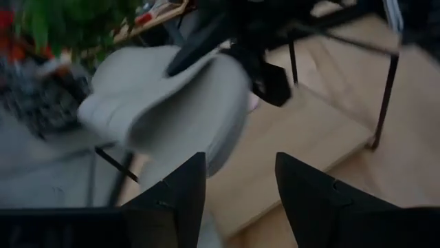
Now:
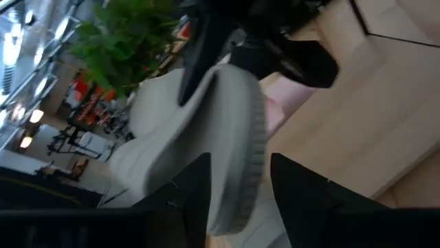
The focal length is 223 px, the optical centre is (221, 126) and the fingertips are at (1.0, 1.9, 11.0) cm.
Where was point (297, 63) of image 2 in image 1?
[263, 80]
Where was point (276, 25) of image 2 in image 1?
[262, 45]
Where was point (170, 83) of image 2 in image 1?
[155, 56]
